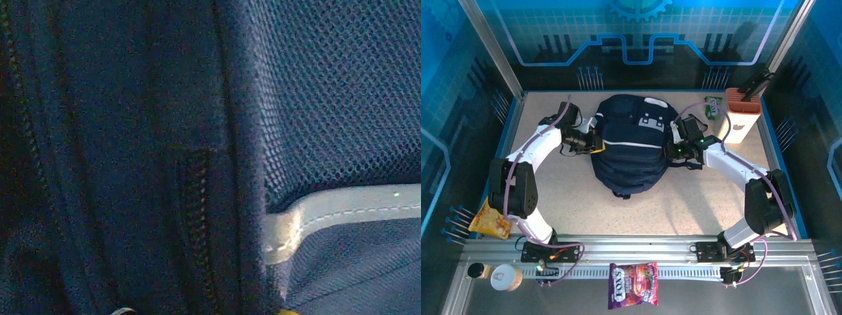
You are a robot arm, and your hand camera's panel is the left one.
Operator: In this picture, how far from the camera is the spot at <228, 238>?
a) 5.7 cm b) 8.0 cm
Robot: b)
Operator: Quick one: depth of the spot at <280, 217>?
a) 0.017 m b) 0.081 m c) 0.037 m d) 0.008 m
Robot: b)
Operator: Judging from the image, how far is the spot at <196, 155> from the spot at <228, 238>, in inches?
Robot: 0.7 in
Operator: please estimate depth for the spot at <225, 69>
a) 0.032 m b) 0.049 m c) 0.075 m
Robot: c)
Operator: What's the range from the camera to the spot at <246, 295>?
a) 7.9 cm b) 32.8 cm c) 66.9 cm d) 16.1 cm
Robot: a)
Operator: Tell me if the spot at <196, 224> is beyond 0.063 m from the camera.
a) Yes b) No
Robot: a)
